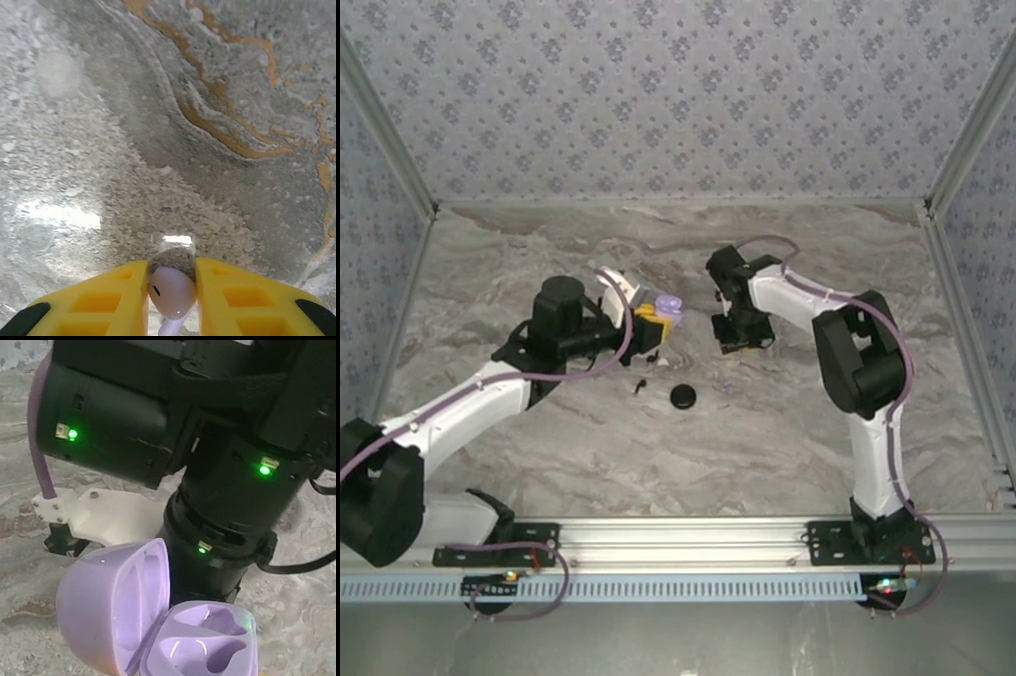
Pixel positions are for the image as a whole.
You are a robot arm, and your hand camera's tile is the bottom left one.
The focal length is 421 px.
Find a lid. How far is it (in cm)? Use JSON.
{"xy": [106, 611], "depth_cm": 6.6}
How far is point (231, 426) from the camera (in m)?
0.165
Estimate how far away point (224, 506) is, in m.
0.188
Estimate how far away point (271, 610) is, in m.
0.386
